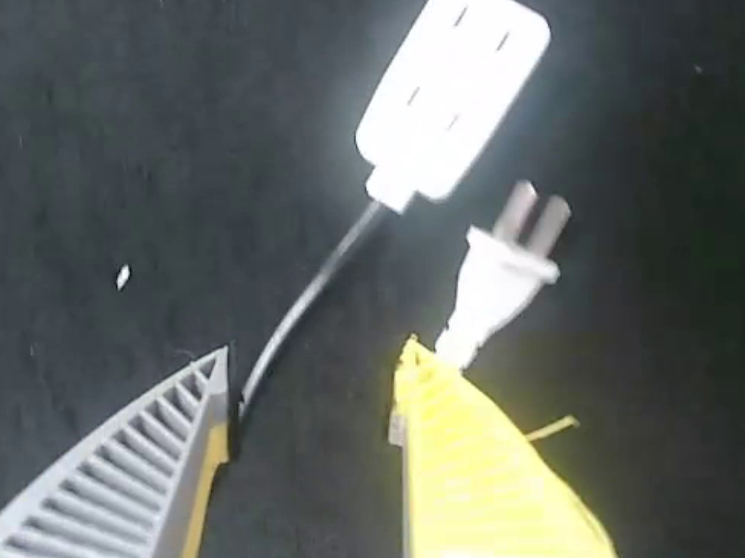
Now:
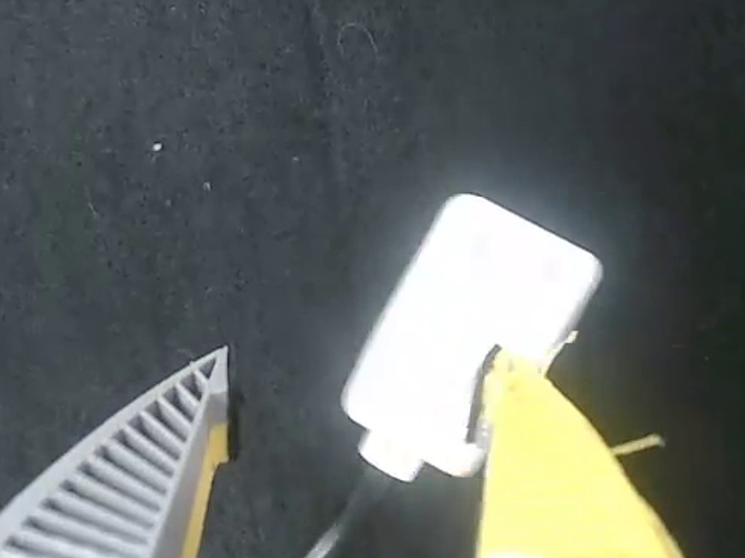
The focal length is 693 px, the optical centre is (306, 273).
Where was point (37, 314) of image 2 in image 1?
[114, 82]
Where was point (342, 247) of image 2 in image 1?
[359, 34]
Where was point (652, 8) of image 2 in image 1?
out of view
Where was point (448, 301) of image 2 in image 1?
[437, 53]
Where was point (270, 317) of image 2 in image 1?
[300, 87]
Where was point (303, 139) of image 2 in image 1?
out of view
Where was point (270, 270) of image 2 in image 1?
[302, 50]
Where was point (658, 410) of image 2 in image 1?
[585, 161]
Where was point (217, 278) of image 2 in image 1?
[260, 56]
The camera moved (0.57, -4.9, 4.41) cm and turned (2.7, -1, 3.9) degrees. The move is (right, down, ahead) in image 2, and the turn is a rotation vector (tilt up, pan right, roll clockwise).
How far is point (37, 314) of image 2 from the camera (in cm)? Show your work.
In image 1: (114, 82)
Lens distortion: small
With the camera's turn undone = (114, 82) rotated by (-2.7, 1, -3.9) degrees = (118, 130)
Shift in y = 130 − 314 = -184 px
Pixels from centre = 130 − 273 = -143 px
Depth = (focal length × move down − pixels from centre × move ahead) / shift = (693 × (-4.9) − (-143) × 4.41) / (-184) = (-3395.7 − (-630.63)) / (-184) = -2765.07 / (-184) = 15.0 cm
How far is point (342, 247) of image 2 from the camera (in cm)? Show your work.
In image 1: (359, 34)
Lens distortion: small
With the camera's turn undone = (359, 34) rotated by (-2.7, 1, -3.9) degrees = (355, 66)
Shift in y = 66 − 247 = -181 px
Pixels from centre = 66 − 273 = -207 px
Depth = (focal length × move down − pixels from centre × move ahead) / shift = (693 × (-4.9) − (-207) × 4.41) / (-181) = (-3395.7 − (-912.87)) / (-181) = -2482.83 / (-181) = 13.7 cm
